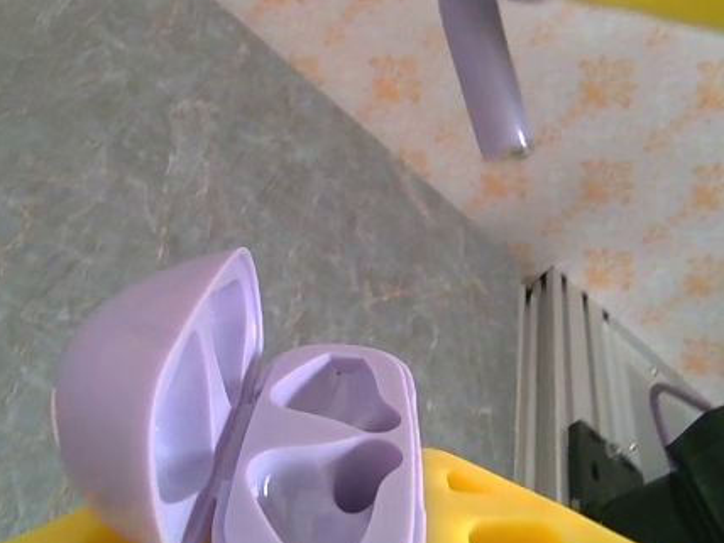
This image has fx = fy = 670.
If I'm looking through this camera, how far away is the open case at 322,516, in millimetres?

Roughly 70 mm from the viewpoint.

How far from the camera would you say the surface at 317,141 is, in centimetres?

It's roughly 53.0 cm from the lens.

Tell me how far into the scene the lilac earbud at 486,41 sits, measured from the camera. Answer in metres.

Approximately 0.071 m.

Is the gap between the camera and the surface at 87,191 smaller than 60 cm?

yes

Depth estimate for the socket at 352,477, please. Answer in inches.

Estimated at 2.9 in.

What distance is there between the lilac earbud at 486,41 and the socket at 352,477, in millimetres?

Estimated: 50 mm.

